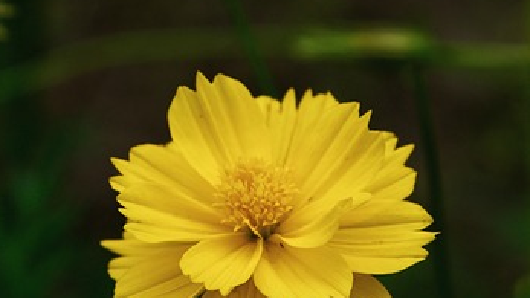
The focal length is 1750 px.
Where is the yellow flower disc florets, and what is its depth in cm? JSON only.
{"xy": [255, 197], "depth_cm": 27.3}
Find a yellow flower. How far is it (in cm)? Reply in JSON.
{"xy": [266, 222], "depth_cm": 27.3}
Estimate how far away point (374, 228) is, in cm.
26.7
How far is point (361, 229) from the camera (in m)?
0.268
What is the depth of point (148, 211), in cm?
26.3
